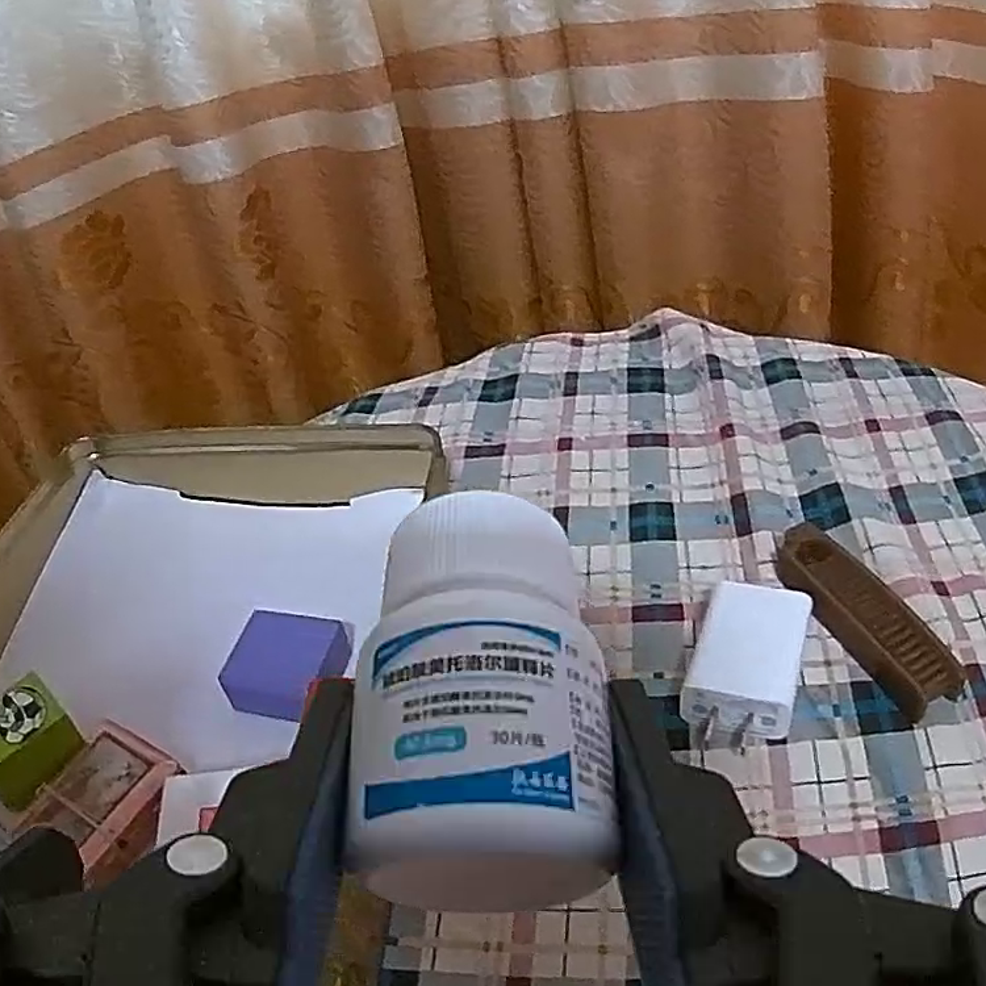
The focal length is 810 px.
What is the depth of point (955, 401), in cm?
36.9
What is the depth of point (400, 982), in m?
0.210
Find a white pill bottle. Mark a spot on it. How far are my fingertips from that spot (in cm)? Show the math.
Where the fingertips would meet: pixel (479, 714), depth ≈ 12.9 cm
White pill bottle: pixel (481, 789), depth ≈ 8.5 cm
Ahead = object depth − fingertip depth = 8.5 − 12.9 = -4.4 cm
Right of the fingertips ≈ 0.0 cm
Down from the fingertips ≈ -0.4 cm
Total distance = √(ahead² + right² + down²) = √((-4.4)² + 0.0² + (-0.4)²) = 4.4 cm
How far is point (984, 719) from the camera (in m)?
0.237
